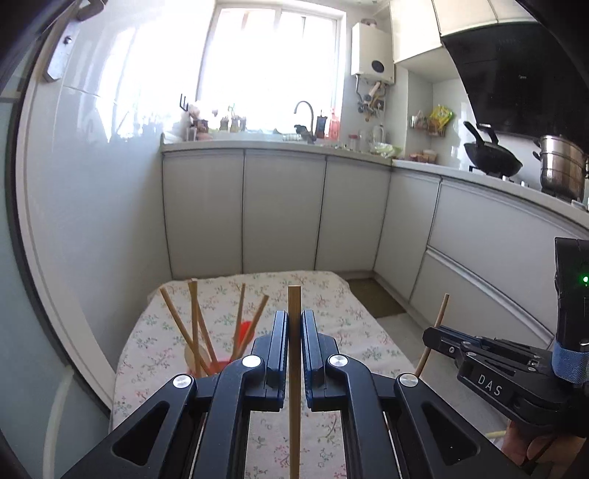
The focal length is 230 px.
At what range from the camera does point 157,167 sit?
82.4 centimetres

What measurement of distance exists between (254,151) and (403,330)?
44.61 inches

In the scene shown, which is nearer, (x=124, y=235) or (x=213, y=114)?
(x=124, y=235)

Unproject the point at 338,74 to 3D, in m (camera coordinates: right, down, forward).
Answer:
(0.343, -1.498, 1.377)

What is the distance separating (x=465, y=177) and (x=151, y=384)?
1141mm

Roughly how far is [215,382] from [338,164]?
3.839 feet

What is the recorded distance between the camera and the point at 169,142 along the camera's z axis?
896 millimetres

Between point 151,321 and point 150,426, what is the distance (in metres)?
0.53

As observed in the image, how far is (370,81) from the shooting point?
4.325 ft

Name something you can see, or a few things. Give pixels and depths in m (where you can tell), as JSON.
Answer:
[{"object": "wok", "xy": [491, 157]}, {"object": "steel pot", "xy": [561, 170]}, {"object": "holder", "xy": [215, 367]}, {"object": "sink tap", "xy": [311, 123], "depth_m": 1.328}, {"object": "wooden chopstick", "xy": [293, 387], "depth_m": 0.116}]

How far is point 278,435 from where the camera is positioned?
11.04 inches

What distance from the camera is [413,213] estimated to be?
1022 millimetres

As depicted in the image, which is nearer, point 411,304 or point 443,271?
point 443,271

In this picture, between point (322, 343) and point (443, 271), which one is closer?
point (322, 343)

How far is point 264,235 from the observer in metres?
1.15

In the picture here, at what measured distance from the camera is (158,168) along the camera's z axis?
84.4 centimetres

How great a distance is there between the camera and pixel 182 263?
1.11 meters

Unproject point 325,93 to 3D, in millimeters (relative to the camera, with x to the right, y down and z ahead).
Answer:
(241, -1347, 1480)
